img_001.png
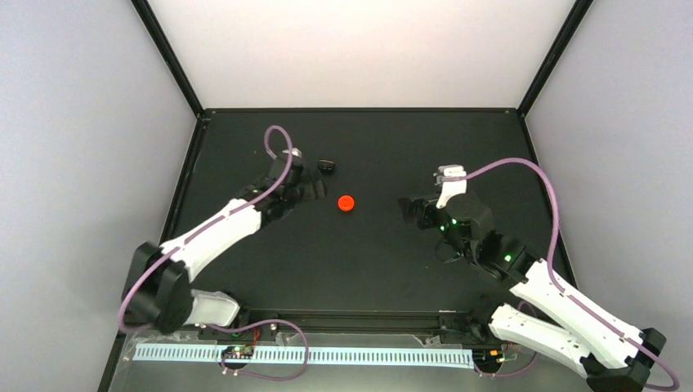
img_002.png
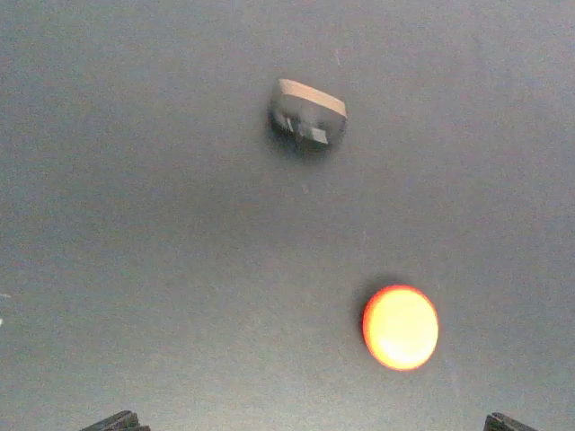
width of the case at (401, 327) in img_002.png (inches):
2
